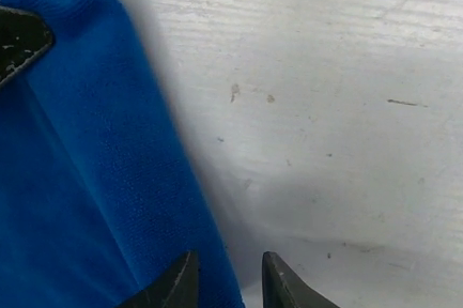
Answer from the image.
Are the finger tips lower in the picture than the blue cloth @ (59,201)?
Yes.
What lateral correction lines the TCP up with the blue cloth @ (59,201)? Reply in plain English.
Approximately 3.2in to the left.
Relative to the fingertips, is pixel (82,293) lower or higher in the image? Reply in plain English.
Pixel (82,293) is lower in the image.
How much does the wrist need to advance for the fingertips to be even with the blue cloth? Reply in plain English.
Around 2.0in to go.
